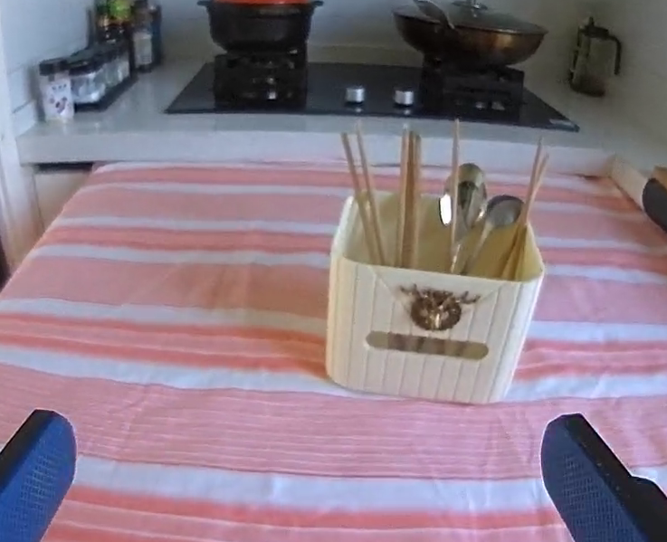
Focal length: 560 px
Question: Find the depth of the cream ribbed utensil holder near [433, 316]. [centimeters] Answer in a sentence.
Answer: From the lens, the cream ribbed utensil holder near [433, 316] is about 40.8 cm away.

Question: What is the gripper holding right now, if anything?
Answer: Nothing; it is empty

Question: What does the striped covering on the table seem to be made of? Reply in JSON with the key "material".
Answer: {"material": "fabric"}

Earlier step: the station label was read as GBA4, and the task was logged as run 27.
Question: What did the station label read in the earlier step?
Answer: GBA4

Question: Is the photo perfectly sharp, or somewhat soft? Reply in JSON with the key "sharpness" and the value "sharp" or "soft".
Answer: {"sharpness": "soft"}

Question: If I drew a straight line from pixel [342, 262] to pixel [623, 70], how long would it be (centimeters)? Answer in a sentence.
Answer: The distance from pixel [342, 262] to pixel [623, 70] is 113.0 cm.

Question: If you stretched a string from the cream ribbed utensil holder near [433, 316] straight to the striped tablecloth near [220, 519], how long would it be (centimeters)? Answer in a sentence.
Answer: distance from the cream ribbed utensil holder near [433, 316] to the striped tablecloth near [220, 519] is roughly 21.0 cm

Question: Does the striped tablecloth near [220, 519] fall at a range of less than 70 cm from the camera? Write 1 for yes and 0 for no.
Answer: 1

